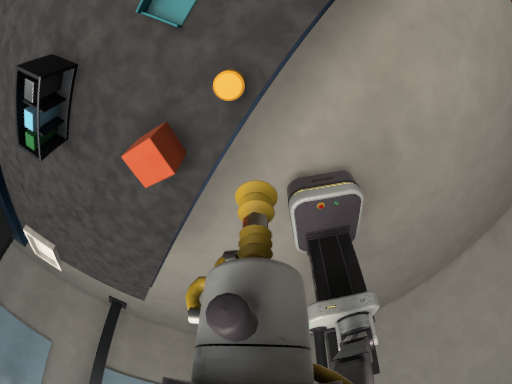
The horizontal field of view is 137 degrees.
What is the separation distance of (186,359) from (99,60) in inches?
221.13

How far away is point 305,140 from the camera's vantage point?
4.107 ft

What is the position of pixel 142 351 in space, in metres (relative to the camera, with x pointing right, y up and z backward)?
(-2.527, -3.552, -3.357)

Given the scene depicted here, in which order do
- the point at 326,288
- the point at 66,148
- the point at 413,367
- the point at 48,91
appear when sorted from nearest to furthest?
the point at 48,91
the point at 66,148
the point at 326,288
the point at 413,367

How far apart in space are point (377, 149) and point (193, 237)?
1652 mm

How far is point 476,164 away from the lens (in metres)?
1.258

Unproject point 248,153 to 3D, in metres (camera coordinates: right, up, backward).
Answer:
(-0.047, 0.239, -1.316)

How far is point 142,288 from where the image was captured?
2.845 ft

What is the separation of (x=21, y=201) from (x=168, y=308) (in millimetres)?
3353

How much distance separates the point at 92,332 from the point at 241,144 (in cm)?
509.1

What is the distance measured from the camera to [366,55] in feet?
2.948

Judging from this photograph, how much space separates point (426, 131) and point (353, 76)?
0.721 metres

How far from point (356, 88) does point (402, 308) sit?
3.847m

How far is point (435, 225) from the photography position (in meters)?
1.767

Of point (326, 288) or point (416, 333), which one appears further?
point (416, 333)

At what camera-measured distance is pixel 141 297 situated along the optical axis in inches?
37.49

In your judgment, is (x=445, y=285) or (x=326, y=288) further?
(x=445, y=285)

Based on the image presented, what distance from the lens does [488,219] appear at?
1.766 metres

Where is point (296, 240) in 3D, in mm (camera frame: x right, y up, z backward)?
(283, -339, -1452)

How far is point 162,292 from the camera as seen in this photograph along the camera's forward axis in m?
2.714

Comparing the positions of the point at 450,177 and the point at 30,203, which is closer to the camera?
the point at 30,203

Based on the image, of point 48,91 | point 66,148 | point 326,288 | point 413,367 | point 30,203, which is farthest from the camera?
point 413,367

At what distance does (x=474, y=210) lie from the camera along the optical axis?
64.58 inches
